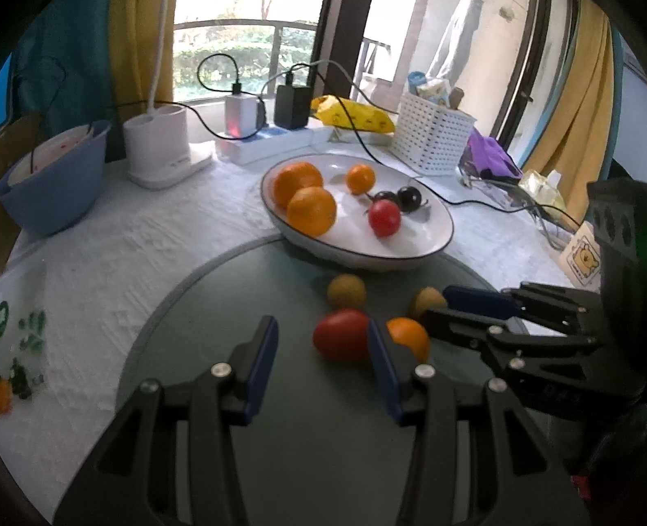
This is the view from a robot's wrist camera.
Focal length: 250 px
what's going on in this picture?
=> black robot grippers reach over a table by a window, with a bowl of fruit and a few more pieces of fruit lying on a round grey-green surface.
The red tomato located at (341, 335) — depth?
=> 0.123 m
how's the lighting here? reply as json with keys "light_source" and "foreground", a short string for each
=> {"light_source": "daylight from the windows", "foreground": "dim and shadowed"}
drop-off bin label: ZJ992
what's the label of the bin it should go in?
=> ZJ992
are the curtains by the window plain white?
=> no, they're yellow and blue-green
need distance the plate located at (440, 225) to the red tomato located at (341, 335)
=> 0.152 m
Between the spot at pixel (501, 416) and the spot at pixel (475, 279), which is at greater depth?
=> the spot at pixel (475, 279)
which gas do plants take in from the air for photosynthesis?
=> carbon dioxide
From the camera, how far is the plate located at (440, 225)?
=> 0.214 m
